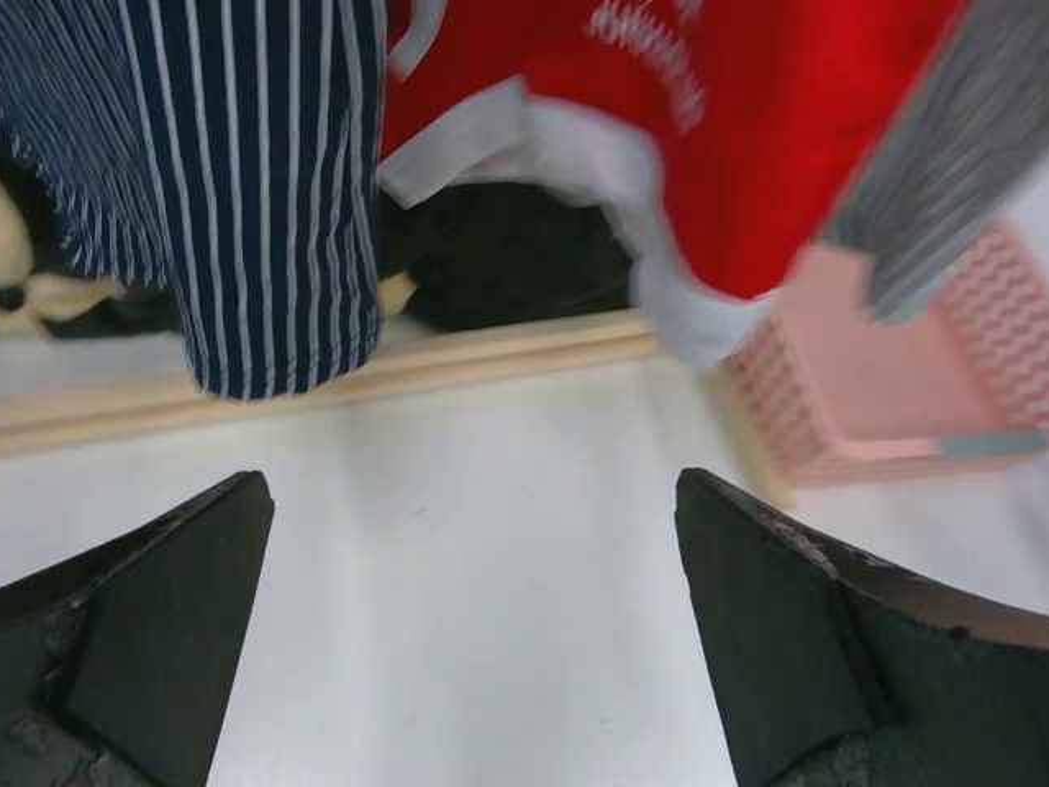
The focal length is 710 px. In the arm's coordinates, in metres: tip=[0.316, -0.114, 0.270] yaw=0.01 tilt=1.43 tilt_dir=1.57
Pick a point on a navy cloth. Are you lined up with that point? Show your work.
Navy cloth: at (186, 110)
Going straight down, the gripper lands at: (421, 688)
Offset right in the picture ≈ -0.063 m
Offset up in the picture ≈ 0.066 m
Picture right, in the arm's axes = (cos(yaw), sin(yaw)) = (cos(0.01), sin(0.01)) = (1.000, 0.010)
Picture up, in the arm's axes = (-sin(yaw), cos(yaw)) = (-0.010, 1.000)
Move = offset right × picture right + offset up × picture up = -0.063 × (1.000, 0.010) + 0.066 × (-0.010, 1.000) = (-0.064, 0.065) m
Goal = tip + move = (0.316, -0.114) + (-0.064, 0.065) = (0.252, -0.049) m
Distance to move = √((-0.064)² + 0.065²) = 0.091 m
Lined up (within 0.02 m)? 0.091 ≥ 0.02, so no
